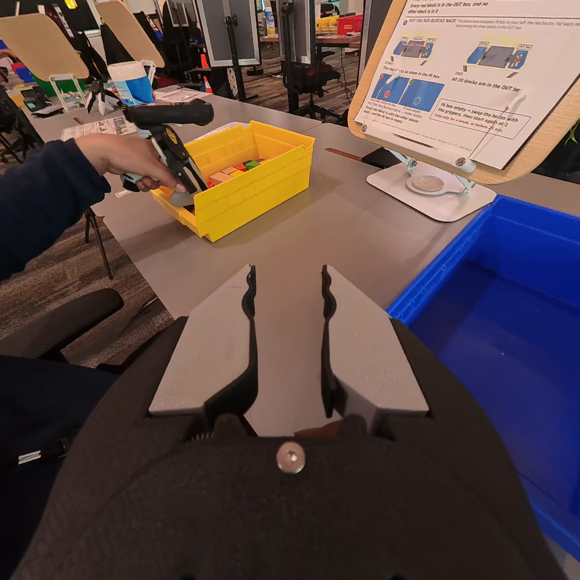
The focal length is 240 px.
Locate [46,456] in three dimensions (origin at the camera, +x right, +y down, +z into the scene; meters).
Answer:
(-0.238, 0.163, 0.239)

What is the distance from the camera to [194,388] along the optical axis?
0.07 m

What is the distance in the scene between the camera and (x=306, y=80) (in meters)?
2.50

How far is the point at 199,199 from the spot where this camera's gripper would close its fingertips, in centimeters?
30.1

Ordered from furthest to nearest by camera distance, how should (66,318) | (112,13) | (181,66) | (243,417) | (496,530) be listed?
(181,66) → (112,13) → (66,318) → (243,417) → (496,530)

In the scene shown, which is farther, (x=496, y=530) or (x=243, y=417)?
(x=243, y=417)

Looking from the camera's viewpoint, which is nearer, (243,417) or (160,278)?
(243,417)

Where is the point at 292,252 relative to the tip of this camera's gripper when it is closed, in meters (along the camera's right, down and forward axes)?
(0.004, -0.051, 0.276)

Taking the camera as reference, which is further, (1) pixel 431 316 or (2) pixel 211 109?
(2) pixel 211 109

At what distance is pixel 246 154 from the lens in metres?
0.62

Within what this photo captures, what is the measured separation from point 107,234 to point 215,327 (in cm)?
229.2

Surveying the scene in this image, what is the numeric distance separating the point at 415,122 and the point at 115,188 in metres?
0.71

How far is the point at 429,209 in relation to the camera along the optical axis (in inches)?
18.71

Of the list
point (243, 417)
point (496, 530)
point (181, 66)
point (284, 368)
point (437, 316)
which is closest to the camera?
point (496, 530)

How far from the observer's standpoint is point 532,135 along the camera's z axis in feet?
1.01

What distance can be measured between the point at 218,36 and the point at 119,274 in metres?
1.38

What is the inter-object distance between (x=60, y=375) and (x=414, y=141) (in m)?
0.62

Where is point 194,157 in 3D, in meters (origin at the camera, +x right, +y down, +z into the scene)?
(-0.211, -0.293, 0.540)

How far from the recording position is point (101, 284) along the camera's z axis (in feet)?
4.99

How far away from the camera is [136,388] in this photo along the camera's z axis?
0.07 m

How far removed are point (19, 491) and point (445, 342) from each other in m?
0.45

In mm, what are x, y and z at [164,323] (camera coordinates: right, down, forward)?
(-667, 179, 1296)

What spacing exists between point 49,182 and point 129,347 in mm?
1081

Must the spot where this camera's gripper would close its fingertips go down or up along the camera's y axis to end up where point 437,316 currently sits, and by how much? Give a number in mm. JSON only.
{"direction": "down", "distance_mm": 50}

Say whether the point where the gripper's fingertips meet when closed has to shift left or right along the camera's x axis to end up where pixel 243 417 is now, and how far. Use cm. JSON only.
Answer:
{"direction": "left", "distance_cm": 5.1}

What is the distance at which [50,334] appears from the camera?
16.81 inches

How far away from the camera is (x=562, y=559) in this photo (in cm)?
18.5
